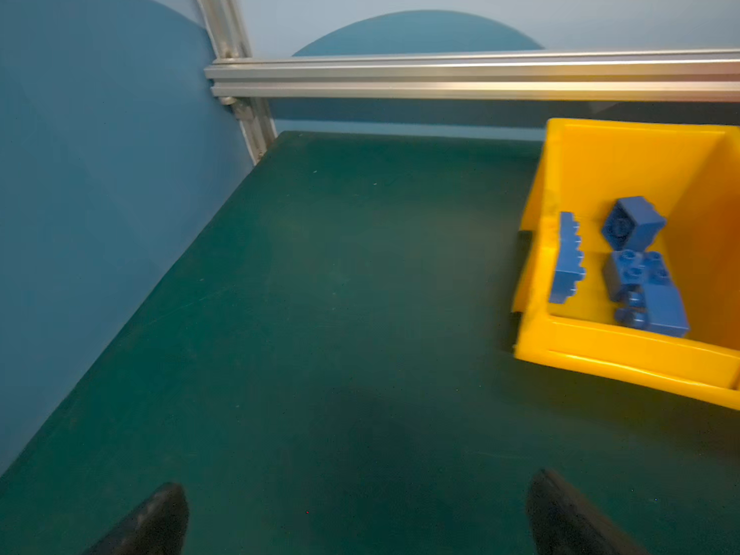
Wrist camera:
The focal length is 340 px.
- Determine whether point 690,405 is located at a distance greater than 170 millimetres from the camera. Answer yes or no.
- Yes
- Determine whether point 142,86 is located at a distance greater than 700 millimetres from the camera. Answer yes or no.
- No
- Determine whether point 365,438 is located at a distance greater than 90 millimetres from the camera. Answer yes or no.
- Yes
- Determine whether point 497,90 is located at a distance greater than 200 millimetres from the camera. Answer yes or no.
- Yes
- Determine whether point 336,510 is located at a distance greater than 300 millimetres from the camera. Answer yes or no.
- No
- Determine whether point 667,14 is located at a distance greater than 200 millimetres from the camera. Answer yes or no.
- Yes
